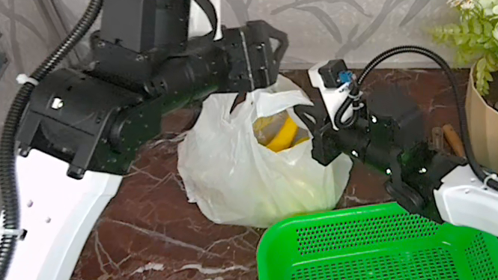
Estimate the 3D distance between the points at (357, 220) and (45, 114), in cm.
58.2
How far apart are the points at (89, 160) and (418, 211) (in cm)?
41.5
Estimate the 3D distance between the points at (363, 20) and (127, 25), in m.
0.813
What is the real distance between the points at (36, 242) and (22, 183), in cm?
4.5
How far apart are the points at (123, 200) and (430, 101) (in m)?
0.645
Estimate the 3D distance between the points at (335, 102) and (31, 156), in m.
0.423
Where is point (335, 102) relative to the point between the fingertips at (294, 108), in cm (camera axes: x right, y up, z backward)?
5.9, 0.7, 9.5
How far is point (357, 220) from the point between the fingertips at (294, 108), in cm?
21.2
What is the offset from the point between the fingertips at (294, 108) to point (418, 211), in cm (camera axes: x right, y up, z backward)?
16.0, -12.9, 16.9
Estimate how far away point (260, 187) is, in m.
0.875
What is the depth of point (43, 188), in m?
0.397
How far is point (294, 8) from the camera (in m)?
1.154
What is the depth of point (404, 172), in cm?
69.2
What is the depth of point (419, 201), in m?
0.672
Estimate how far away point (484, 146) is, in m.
0.992
